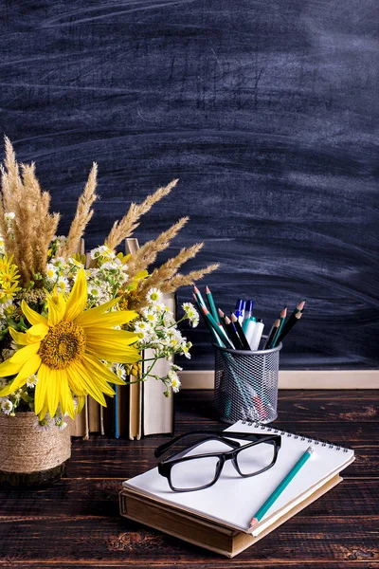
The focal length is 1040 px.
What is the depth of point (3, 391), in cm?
113.5
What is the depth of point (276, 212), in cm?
156.6
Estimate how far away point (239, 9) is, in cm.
151.7
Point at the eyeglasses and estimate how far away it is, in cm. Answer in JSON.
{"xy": [215, 457], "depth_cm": 123.2}
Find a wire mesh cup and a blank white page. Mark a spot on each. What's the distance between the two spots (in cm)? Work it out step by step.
Wire mesh cup: at (246, 384), depth ≈ 141.8 cm
Blank white page: at (250, 489), depth ≈ 115.9 cm
Gap across the image ≈ 9.3 cm
Depth gap = 141.8 - 115.9 = 25.9 cm
Straight-line distance = sqrt(gap across the image^2 + depth gap^2) = sqrt(9.3^2 + 25.9^2) = 27.5 cm
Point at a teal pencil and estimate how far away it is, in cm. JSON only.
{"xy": [280, 487], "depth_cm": 115.8}
